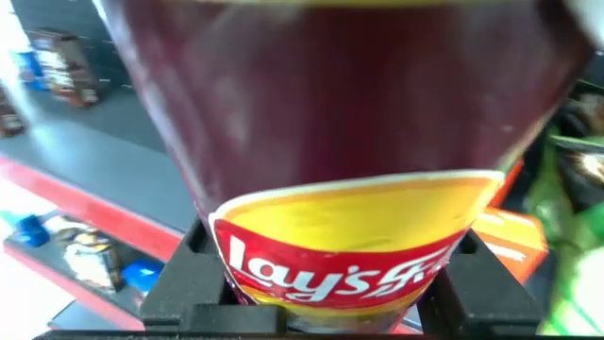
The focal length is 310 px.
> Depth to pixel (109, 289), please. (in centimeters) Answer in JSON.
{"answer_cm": 73.2}
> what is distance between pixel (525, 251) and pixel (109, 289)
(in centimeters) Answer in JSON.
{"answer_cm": 83.1}
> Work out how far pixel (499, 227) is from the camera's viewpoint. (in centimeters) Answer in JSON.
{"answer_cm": 27.3}
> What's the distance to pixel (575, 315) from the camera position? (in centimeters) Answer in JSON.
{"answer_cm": 26.8}
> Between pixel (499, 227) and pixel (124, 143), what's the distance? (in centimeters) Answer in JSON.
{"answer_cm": 58.5}
